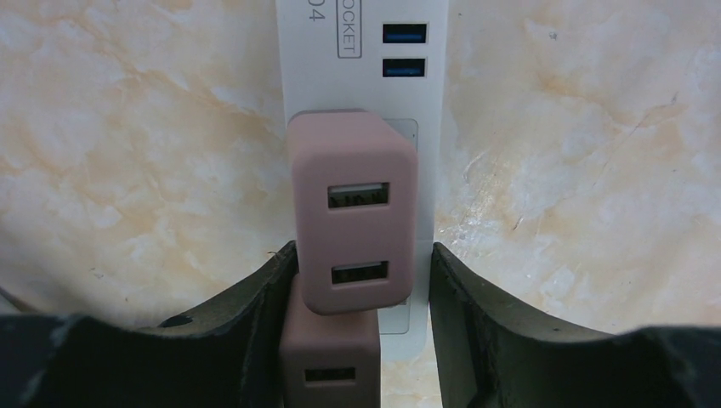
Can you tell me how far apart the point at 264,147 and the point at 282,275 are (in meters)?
0.06

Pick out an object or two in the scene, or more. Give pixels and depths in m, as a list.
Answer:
- white socket strip (361, 76): 0.109 m

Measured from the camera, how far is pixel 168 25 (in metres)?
0.13

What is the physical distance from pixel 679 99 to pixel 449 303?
0.422 feet

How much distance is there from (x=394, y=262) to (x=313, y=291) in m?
0.02

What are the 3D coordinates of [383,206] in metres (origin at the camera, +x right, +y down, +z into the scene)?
(0.004, 0.000, 0.079)

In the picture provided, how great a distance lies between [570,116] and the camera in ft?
0.48

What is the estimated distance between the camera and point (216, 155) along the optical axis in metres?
0.15

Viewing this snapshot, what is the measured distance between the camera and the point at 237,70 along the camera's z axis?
0.450 feet

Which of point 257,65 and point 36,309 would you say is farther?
point 36,309

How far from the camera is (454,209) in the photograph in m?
0.16

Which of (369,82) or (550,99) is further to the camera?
(550,99)

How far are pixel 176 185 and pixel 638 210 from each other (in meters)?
0.20

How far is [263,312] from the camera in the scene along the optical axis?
88 mm

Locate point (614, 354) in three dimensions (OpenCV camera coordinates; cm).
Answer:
(2.9, 1.7, 4.2)

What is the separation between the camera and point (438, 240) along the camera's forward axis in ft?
0.54

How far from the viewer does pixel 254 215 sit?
158 mm

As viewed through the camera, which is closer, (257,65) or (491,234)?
(257,65)
